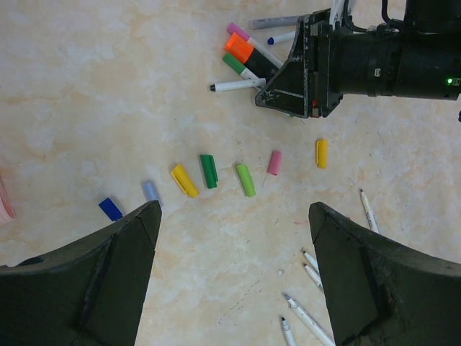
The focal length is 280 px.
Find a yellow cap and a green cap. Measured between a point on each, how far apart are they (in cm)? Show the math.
Yellow cap: at (180, 176), depth ≈ 31.6 cm
Green cap: at (242, 169), depth ≈ 34.6 cm
Difference in the image plane ≈ 7.1 cm
Depth difference = 34.6 - 31.6 = 3.0 cm
Total distance = √(difference in the image plane² + depth difference²) = √(7.1² + 3.0²) = 7.7 cm
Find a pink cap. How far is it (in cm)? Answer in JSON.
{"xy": [276, 158], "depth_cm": 36.8}
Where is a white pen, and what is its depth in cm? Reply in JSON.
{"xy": [306, 318], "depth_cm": 36.0}
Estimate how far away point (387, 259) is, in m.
0.076
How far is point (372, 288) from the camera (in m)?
0.081
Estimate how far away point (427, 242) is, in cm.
47.3
